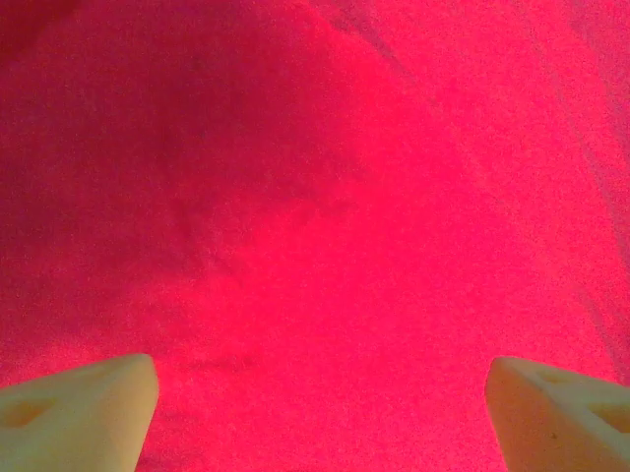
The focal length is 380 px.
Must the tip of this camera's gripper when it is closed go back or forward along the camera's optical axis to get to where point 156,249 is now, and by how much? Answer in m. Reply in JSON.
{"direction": "forward", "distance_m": 0.058}

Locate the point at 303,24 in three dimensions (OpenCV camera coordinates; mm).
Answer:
(-5, -102, 184)

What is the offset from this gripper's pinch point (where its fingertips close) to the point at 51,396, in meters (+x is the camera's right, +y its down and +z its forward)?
(-0.051, -0.004, -0.022)

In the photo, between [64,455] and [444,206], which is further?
[444,206]

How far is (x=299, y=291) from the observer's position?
0.596 feet

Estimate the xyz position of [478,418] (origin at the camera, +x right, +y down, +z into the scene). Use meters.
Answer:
(0.103, 0.115, 0.239)

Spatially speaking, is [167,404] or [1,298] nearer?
[1,298]

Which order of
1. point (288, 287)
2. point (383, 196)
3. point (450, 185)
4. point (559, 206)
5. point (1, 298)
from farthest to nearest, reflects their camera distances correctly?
point (559, 206), point (450, 185), point (383, 196), point (288, 287), point (1, 298)

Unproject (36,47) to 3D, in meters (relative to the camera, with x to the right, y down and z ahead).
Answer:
(-0.098, -0.066, 0.133)

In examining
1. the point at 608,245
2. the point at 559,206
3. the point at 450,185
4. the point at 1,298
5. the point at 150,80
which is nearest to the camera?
the point at 1,298

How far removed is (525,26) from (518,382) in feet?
0.921

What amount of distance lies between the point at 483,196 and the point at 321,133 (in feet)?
0.398

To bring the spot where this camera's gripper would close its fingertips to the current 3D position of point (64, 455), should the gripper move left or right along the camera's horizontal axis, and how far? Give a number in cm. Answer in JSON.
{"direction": "left", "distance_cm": 4.3}

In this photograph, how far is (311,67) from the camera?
186mm

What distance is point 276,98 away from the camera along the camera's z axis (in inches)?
6.94

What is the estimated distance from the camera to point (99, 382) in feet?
0.250

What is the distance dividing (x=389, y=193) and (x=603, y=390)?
146 millimetres

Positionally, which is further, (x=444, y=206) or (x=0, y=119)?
(x=444, y=206)

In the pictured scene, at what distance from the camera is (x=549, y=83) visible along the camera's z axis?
0.280m

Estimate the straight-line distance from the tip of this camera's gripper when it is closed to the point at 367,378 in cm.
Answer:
11.7

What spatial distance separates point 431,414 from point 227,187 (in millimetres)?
173

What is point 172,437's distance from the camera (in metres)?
0.154

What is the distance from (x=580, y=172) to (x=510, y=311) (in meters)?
0.134

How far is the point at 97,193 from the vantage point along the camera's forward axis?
141mm

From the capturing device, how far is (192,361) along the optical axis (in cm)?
15.8

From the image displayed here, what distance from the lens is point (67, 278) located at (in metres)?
0.137

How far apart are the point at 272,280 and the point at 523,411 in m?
0.116
